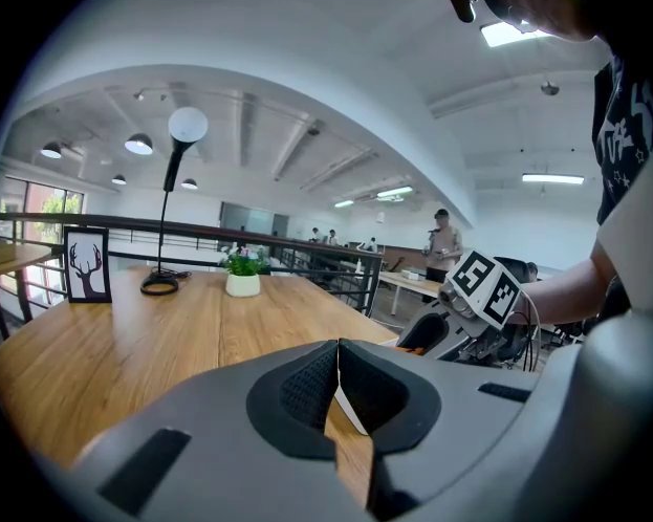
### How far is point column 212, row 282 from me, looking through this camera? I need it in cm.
Looks like 61.9 cm.

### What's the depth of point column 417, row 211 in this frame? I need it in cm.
435.3 cm.

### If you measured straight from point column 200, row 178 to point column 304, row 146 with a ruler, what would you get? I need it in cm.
Around 392.0 cm, point to point.

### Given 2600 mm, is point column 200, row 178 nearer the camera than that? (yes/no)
no

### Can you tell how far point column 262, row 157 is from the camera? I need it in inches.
185.4 in from the camera.

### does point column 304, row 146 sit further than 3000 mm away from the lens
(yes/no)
yes

